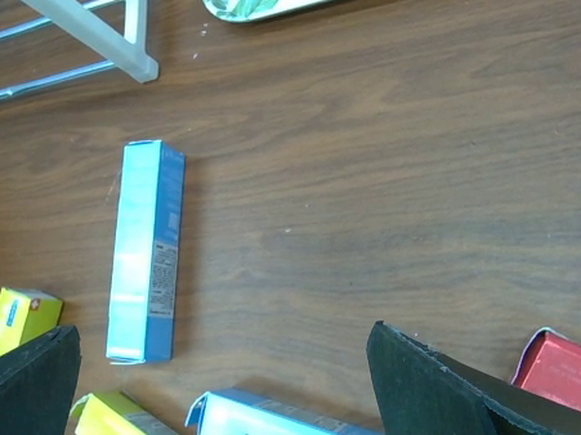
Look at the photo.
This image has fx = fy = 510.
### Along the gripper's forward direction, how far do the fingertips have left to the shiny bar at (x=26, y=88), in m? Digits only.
0.341

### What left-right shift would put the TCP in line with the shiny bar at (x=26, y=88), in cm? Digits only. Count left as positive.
18.2

